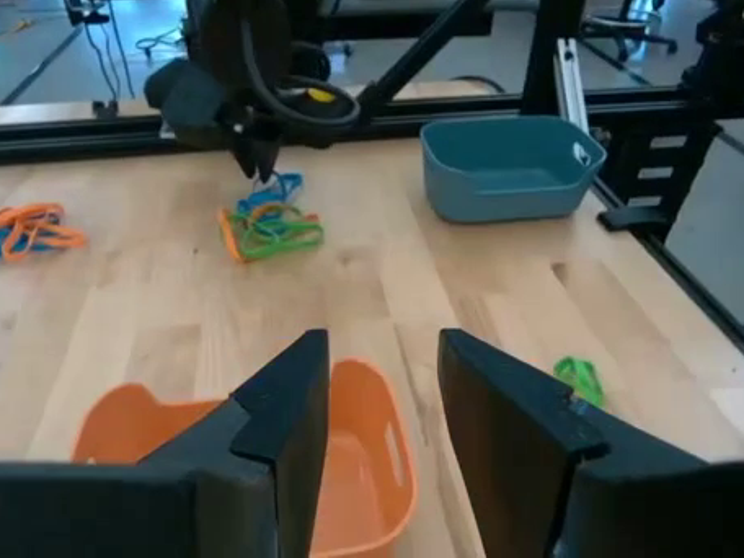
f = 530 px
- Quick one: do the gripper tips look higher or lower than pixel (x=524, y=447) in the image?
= higher
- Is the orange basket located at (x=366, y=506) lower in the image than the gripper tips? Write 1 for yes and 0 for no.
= 1
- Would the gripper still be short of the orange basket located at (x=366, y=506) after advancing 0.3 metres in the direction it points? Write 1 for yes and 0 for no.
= 0
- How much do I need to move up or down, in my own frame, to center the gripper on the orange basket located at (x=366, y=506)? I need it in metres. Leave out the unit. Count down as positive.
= 0.157
